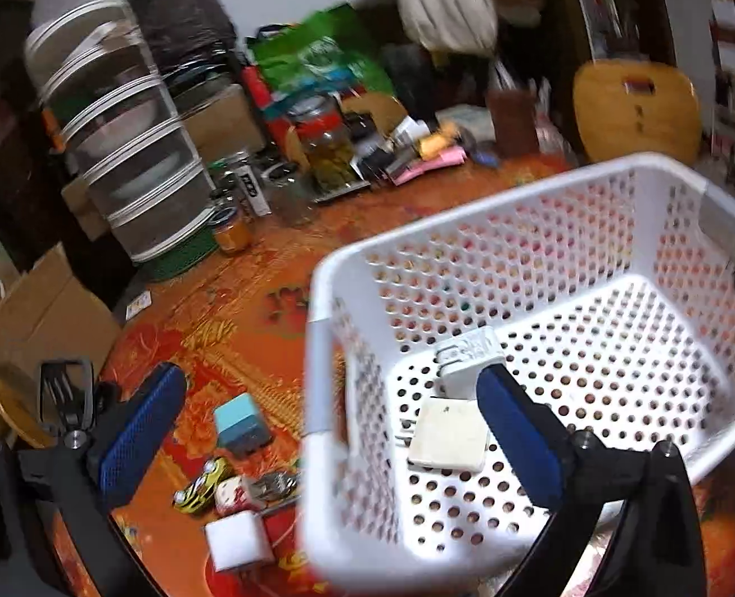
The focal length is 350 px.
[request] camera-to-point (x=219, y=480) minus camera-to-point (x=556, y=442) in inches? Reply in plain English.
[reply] It's 6.8 inches deeper.
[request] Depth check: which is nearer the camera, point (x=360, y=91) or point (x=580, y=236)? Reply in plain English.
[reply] Pretty sure it's point (x=580, y=236).
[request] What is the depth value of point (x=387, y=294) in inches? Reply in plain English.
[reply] About 10.2 inches.
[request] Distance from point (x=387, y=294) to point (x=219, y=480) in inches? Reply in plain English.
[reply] It's about 8.2 inches.
